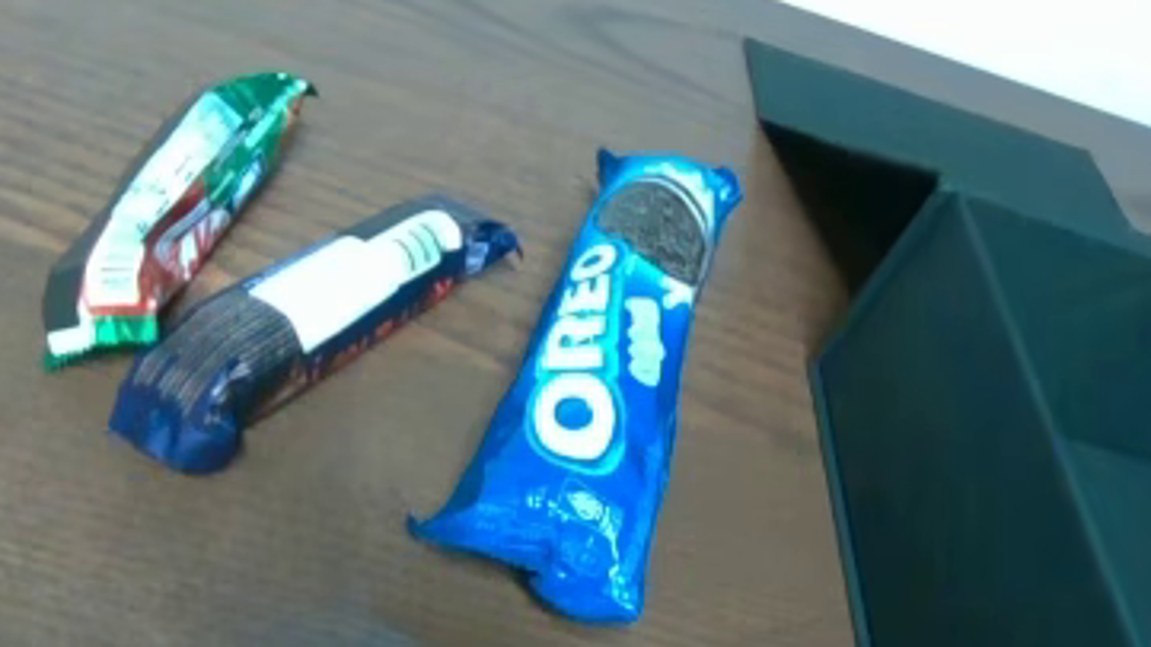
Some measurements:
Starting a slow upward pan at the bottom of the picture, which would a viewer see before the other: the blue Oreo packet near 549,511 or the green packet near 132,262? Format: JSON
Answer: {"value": "the blue Oreo packet"}
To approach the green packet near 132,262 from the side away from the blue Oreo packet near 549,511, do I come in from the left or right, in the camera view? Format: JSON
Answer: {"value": "left"}
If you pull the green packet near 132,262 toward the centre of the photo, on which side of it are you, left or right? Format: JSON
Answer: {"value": "right"}
